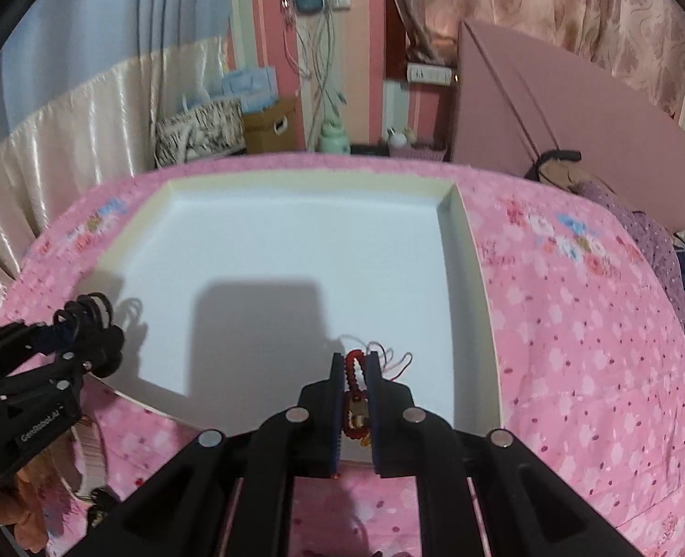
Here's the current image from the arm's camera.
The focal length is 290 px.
farther from camera (point (239, 262) vs point (178, 155)):
point (178, 155)
closer to camera (point (298, 277) vs point (543, 372)):
point (543, 372)
point (389, 368) to point (178, 155) straight line (inches):
27
front-most of point (389, 368), point (169, 95):
point (389, 368)
lens-to-point (156, 420) distance (inches):
6
